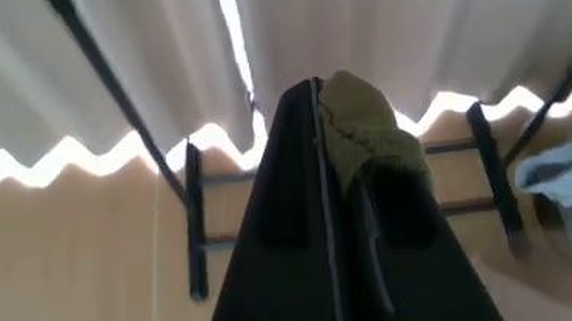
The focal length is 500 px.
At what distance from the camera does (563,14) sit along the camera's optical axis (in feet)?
3.19

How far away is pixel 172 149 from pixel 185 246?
259 millimetres

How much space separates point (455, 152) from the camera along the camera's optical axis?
1.27 m

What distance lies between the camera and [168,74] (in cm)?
108.3

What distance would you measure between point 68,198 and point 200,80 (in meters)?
0.50

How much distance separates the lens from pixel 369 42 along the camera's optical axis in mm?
1053

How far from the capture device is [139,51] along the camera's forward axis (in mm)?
977

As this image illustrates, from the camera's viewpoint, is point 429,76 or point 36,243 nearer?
point 429,76

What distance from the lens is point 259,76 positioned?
1.05 metres

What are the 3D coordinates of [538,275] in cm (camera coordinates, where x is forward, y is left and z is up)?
(114.9, -57.1, -25.8)

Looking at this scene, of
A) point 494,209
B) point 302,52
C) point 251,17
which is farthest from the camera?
point 494,209

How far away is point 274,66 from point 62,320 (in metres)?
0.76

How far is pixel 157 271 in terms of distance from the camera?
1222 mm

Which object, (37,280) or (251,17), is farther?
(37,280)

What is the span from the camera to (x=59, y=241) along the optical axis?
127.1 cm

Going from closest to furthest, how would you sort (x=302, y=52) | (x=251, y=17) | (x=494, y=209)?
(x=251, y=17) → (x=302, y=52) → (x=494, y=209)

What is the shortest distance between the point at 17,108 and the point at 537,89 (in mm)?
1253

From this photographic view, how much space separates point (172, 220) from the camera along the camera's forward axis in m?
1.27

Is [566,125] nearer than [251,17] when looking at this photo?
No

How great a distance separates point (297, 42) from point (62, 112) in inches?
21.64

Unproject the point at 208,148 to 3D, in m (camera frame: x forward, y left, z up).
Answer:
(1.345, 0.205, 0.035)

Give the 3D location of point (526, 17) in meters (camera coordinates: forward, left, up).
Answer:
(0.983, -0.484, 0.288)

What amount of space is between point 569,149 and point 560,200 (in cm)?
11.0
